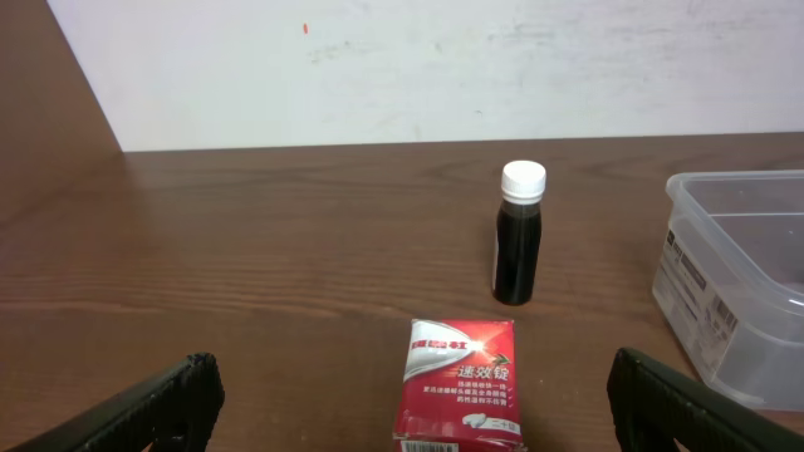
Should the camera pan left to bring the white cap seen at (523, 173) to the centre of the shot?
A: no
B: yes
A

Suppose a check flags an error unless the bottle seen at (518, 217) sits left of the gripper from the camera's view. Would the check pass?
A: no
B: yes
A

Which sideways direction, left or right, would not bring the gripper nearer to the white cap seen at (523, 173) as the camera sees it?
A: right
B: left
B

If the hand sits mid-frame, which side of it, right or left, has less room to spare because of the container seen at (730, 275)?
A: left
B: right
B

